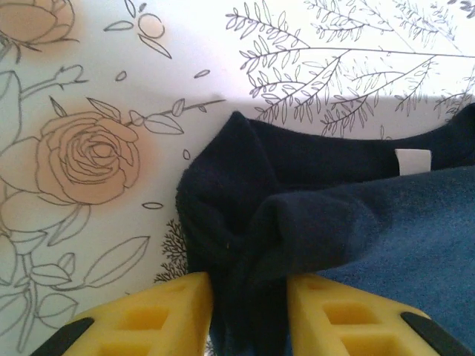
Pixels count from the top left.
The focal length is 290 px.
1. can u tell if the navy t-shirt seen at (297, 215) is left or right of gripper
right
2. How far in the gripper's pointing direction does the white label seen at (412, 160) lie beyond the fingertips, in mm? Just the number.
54
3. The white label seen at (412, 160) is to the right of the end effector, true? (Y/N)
Y
